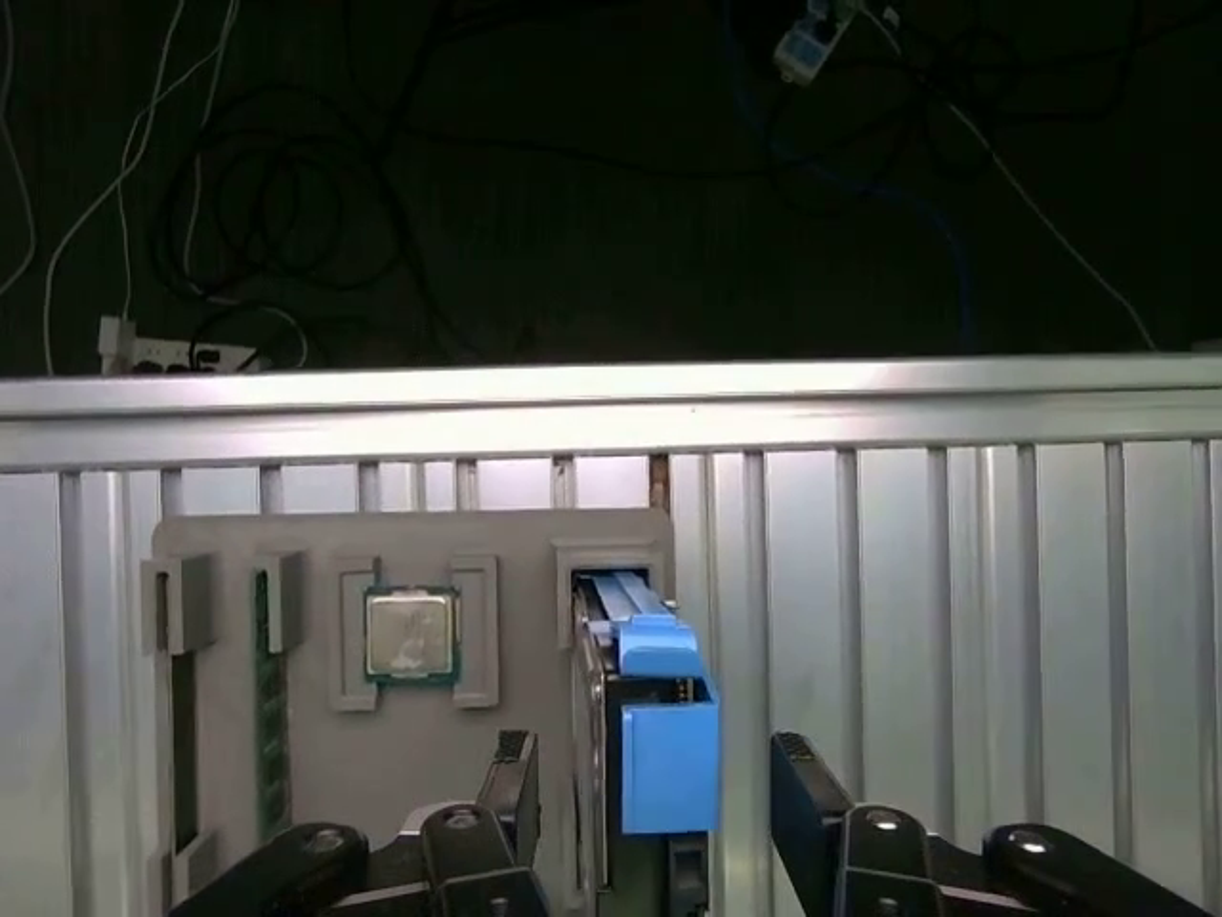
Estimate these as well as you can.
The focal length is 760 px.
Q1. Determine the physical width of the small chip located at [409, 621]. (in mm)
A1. 34

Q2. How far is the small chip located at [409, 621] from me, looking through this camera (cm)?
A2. 28.9

